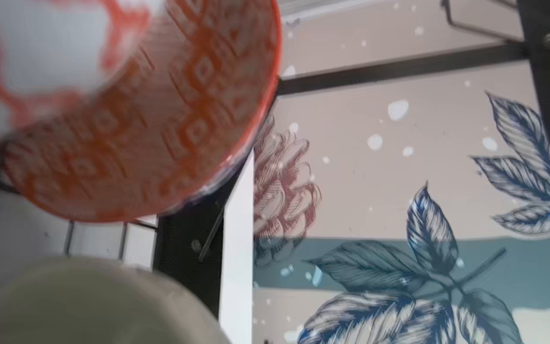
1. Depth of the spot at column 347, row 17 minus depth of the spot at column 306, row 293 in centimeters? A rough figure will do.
8 cm, approximately.
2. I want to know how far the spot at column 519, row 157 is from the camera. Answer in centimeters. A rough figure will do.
Roughly 48 cm from the viewpoint.
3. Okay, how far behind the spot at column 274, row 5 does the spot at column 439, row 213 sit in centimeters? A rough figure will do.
Approximately 39 cm.
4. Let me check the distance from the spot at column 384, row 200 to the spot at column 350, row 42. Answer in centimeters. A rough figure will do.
About 28 cm.
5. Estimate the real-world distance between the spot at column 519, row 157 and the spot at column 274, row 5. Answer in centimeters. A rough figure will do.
approx 51 cm
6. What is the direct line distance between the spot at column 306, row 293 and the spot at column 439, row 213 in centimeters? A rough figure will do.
It comes to 24 cm.
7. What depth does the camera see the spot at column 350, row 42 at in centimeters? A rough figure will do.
It's roughly 59 cm from the lens.
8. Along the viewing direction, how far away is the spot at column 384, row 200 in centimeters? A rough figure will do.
51 cm, roughly.
